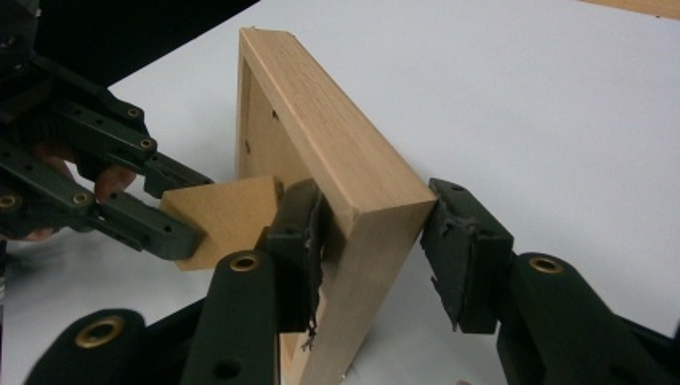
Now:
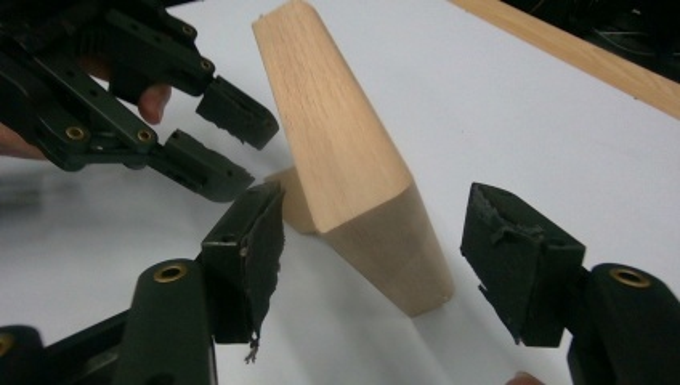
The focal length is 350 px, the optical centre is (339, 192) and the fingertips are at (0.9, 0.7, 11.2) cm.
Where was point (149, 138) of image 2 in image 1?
[86, 200]
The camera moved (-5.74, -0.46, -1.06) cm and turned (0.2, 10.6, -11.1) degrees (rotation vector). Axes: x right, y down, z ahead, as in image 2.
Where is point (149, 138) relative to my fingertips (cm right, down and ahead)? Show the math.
Same point in image 1: (86, 200)
Lens distortion: small
Without the rotation = (86, 200) rotated by (-0.2, -10.6, 11.1) degrees = (-25, 138)
Disparity in x = -25 - 149 = -174 px
Pixels from centre = -25 - 339 = -364 px
Depth = (focal length · move right - pixels from centre · move ahead) / disparity = (350 · (-5.74) - (-364) · (-1.06)) / (-174) = (-2009 - 385.84) / (-174) = -2394.84 / (-174) = 13.8 cm
Right of the camera = (x - centre x) · depth / focal length = (149 - 339) · 13.8 / 350 = -7.5 cm
Down from the camera = (y - centre y) · depth / focal length = (138 - 192) · 13.8 / 350 = -2.1 cm
From the fingertips = (right, down, depth) - fingertips = (-7.5, -2.1, 13.8) - (0.9, 0.7, 11.2) = (-8.4, -2.8, 2.6) cm
If I closed now, would that point be between the fingertips? no
